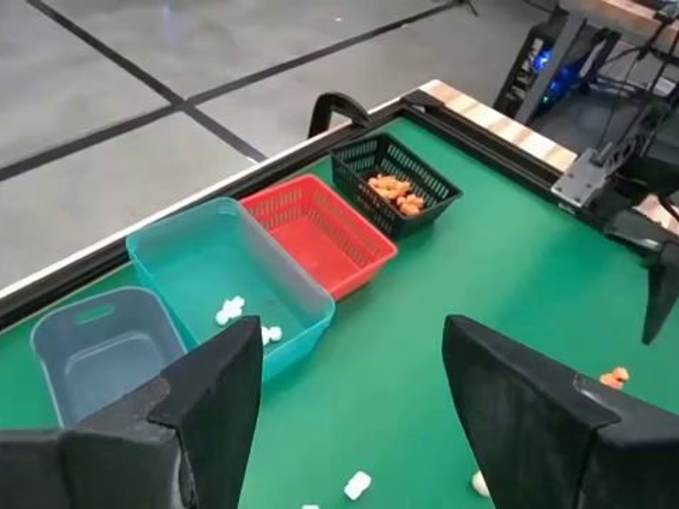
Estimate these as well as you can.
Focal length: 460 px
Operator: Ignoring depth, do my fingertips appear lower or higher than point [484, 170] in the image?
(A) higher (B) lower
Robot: B
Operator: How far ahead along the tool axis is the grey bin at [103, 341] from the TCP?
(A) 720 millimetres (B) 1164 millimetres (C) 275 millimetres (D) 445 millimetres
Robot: C
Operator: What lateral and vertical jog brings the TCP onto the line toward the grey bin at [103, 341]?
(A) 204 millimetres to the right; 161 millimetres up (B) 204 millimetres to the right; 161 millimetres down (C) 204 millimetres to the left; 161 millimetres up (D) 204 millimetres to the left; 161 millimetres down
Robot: D
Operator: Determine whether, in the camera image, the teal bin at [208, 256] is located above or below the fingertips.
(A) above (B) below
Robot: A
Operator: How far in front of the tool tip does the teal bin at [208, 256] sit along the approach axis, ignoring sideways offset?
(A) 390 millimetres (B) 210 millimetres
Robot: A
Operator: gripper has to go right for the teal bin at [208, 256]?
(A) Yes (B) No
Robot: B
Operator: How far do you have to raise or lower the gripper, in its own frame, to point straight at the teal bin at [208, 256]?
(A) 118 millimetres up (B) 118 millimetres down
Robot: B
